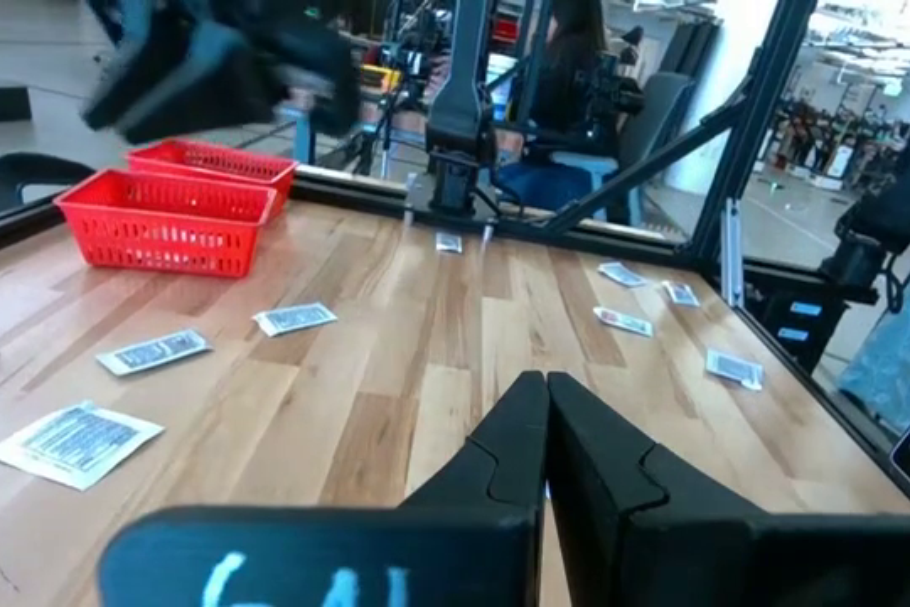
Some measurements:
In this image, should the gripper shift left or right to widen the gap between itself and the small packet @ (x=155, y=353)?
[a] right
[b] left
[a]

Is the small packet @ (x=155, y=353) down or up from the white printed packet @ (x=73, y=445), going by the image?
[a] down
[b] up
[b]

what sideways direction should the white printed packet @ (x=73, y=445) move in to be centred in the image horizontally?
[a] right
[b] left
[a]

